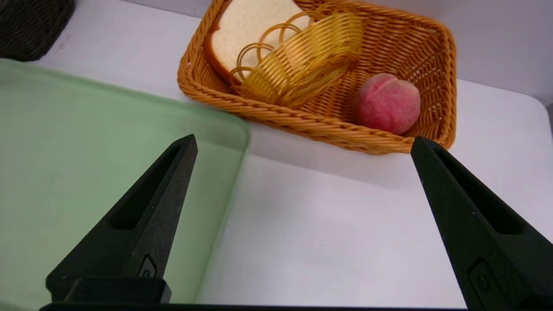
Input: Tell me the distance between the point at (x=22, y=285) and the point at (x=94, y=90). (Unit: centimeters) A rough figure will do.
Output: I get 24 centimeters.
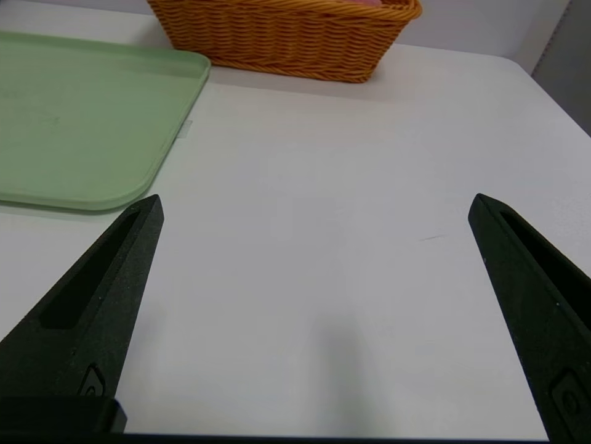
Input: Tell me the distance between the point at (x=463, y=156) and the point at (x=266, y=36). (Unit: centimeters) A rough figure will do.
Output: I get 23 centimeters.
